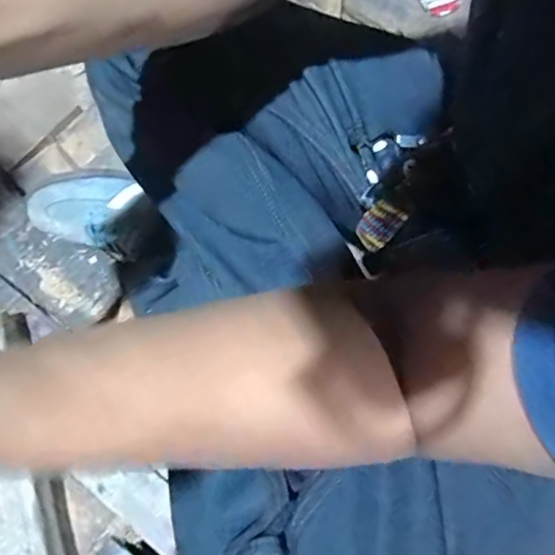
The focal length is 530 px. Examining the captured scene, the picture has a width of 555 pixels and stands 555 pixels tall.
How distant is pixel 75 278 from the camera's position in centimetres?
62.5

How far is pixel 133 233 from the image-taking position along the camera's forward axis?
0.563 metres

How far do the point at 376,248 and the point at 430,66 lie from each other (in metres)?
0.178

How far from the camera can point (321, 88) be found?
448 millimetres

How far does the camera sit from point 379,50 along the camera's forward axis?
29.01 inches

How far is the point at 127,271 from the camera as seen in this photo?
633 mm

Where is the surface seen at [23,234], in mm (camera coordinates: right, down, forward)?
(-303, -52, 645)

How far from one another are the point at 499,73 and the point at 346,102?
0.144 metres

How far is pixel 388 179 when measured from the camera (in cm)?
42.9

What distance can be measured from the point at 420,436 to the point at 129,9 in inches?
9.80

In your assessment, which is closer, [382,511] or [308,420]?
[308,420]

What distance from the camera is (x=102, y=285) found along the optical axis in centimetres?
62.2

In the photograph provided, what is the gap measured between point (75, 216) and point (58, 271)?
102mm

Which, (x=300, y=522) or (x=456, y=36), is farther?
(x=456, y=36)

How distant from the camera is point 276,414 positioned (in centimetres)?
22.3

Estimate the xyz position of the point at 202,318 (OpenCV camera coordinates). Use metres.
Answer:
(-0.035, 0.019, 0.253)

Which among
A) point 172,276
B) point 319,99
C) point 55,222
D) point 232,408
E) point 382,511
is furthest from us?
point 55,222

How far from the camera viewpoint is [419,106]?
0.473m

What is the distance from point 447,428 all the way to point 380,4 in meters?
0.707

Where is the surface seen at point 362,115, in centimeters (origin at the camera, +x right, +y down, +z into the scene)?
(7.3, -14.1, 46.0)

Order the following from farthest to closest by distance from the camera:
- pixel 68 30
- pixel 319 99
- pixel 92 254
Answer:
pixel 92 254, pixel 319 99, pixel 68 30

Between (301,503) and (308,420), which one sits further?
(301,503)

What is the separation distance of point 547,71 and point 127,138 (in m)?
0.373
